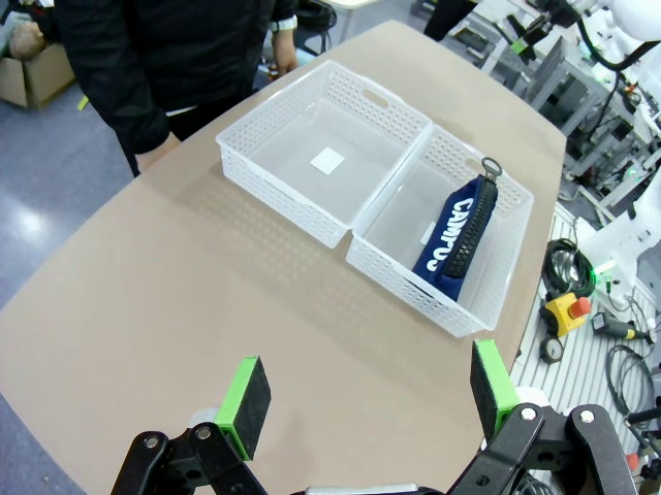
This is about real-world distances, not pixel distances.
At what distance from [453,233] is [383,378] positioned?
23.7 cm

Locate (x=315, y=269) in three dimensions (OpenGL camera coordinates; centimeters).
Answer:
(-2.1, -2.1, -48.8)

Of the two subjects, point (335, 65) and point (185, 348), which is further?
point (335, 65)

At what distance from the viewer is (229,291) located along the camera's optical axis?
1.457ft

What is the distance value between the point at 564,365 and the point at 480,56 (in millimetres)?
3155

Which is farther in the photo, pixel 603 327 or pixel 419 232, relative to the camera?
pixel 603 327

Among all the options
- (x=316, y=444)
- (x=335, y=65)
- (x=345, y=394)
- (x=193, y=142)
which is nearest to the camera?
(x=316, y=444)

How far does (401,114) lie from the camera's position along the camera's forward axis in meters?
0.60

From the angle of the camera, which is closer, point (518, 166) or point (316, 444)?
point (316, 444)

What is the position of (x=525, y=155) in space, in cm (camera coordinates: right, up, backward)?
(44.1, 22.4, -75.5)

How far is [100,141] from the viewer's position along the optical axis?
1548 mm

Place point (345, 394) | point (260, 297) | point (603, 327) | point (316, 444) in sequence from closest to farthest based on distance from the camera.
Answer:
point (316, 444), point (345, 394), point (260, 297), point (603, 327)

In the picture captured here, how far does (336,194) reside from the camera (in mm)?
554

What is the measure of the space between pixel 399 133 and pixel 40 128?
194.2 centimetres

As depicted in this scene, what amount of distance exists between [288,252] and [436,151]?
32.0 cm

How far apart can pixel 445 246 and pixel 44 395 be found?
564 millimetres

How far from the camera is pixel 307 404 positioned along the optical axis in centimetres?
40.3

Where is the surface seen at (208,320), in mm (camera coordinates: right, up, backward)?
(-145, -79, -420)

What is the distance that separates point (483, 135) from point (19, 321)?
891 mm

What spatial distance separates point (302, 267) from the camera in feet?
1.59

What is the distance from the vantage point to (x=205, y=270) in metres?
0.45

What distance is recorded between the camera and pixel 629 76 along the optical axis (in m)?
1.47

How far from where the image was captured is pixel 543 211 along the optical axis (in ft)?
2.23
